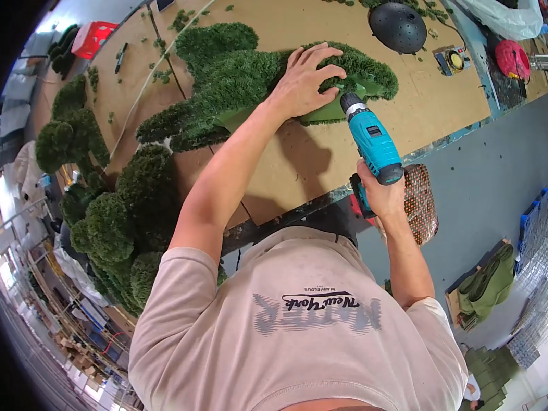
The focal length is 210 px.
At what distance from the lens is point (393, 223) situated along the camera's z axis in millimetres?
301

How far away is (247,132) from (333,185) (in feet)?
1.333

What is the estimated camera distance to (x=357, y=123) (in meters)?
0.280

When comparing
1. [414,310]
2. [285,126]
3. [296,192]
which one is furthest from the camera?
[296,192]

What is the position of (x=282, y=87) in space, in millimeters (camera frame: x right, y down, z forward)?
(9, -210, 335)

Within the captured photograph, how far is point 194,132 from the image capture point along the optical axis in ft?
1.752

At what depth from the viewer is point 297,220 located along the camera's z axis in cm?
68.8

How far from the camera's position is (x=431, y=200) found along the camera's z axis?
81.8 centimetres

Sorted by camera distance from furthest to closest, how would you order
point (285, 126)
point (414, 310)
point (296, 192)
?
point (296, 192)
point (285, 126)
point (414, 310)

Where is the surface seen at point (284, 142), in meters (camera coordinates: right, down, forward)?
(0.029, -0.190, 0.613)

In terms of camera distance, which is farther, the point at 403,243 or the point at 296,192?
the point at 296,192

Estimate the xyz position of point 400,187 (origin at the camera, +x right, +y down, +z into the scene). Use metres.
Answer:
(0.196, -0.030, 0.286)

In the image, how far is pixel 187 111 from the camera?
1.226ft

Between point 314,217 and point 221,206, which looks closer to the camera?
point 221,206

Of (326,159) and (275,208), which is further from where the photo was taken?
(275,208)

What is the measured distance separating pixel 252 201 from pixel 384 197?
1.522 feet

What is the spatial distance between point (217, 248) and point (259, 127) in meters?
0.203

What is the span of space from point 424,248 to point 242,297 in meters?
2.083

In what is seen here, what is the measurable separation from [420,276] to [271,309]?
273mm

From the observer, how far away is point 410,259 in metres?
0.309

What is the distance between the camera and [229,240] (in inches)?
30.02

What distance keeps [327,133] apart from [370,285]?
455 millimetres

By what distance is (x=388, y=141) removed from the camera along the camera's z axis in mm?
253
